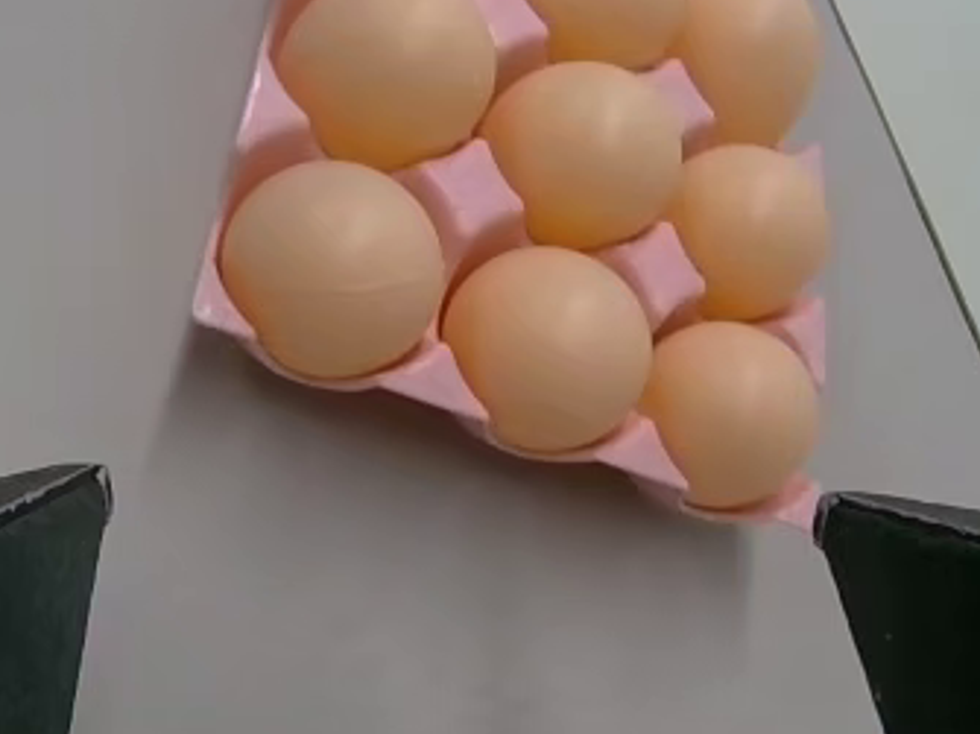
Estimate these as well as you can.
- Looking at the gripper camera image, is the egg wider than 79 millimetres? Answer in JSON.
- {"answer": false}
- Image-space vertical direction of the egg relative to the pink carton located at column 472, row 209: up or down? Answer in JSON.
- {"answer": "down"}
